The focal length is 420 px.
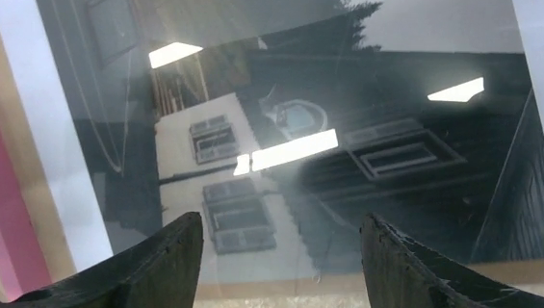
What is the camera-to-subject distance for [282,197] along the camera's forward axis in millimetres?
185

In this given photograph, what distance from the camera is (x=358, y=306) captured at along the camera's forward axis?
0.18 meters

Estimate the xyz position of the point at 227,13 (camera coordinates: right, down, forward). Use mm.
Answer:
(-19, -61, 181)

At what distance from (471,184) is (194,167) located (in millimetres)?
124

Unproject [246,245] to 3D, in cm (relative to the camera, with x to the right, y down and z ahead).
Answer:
(-1.2, 4.4, 19.9)

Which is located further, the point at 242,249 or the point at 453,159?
the point at 242,249

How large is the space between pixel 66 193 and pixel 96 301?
210 millimetres

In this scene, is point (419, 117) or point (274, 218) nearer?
point (419, 117)

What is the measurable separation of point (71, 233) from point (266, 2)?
0.617 feet

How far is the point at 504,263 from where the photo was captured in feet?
0.48

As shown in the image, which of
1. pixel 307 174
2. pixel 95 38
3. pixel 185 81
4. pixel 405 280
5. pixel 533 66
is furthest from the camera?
pixel 95 38

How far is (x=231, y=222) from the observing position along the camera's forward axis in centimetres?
20.1

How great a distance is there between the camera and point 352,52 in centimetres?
15.8

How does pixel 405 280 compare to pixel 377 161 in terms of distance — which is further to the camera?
pixel 377 161

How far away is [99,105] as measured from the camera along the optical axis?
0.23m

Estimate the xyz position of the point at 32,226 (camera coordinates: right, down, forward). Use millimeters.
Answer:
(-162, 49, 286)

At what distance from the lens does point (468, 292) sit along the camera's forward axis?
0.08m

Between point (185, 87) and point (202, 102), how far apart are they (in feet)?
0.04

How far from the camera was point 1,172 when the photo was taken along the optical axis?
28.0 cm

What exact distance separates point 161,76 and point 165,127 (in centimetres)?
2.5

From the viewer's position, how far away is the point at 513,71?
134 millimetres

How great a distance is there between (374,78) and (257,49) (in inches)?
2.04

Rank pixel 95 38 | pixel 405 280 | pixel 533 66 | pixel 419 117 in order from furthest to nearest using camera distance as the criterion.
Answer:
pixel 95 38
pixel 419 117
pixel 533 66
pixel 405 280
